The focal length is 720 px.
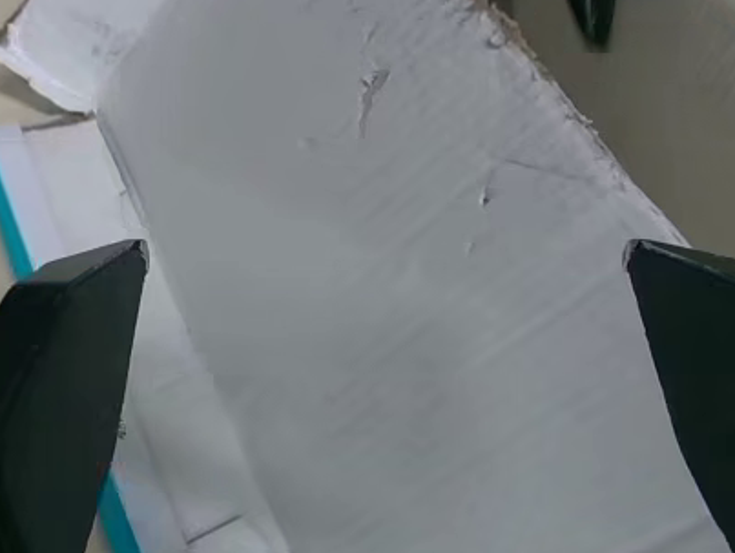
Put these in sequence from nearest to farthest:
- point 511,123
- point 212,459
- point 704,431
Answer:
point 704,431, point 511,123, point 212,459

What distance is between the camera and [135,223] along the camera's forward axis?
0.226 metres

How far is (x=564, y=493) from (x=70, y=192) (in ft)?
0.559

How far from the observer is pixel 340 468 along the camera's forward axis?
7.26 inches

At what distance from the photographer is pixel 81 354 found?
7.6cm

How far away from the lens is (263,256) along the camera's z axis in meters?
0.198

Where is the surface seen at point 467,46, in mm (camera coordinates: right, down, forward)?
(23, -53, 164)

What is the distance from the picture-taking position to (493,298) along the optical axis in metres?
0.161

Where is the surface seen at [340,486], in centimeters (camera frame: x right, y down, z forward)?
(-0.7, 5.2, 18.5)

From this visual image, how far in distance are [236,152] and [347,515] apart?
0.103 m

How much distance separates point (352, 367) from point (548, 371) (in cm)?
5.0

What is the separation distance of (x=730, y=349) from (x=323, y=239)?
0.119m

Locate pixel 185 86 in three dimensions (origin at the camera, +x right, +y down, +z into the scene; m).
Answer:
(-0.057, -0.059, 0.219)

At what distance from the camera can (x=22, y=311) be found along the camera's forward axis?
0.071m

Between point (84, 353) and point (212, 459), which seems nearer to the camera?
point (84, 353)

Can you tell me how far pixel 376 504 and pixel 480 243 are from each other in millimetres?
68

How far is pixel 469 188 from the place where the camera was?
164mm

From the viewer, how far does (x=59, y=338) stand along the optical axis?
7.0cm

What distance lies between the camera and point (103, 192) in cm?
22.8

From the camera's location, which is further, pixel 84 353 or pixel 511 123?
pixel 511 123

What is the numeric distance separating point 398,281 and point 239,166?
0.062 m

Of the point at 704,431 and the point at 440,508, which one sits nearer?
the point at 704,431

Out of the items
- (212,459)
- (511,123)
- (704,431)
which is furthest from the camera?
(212,459)
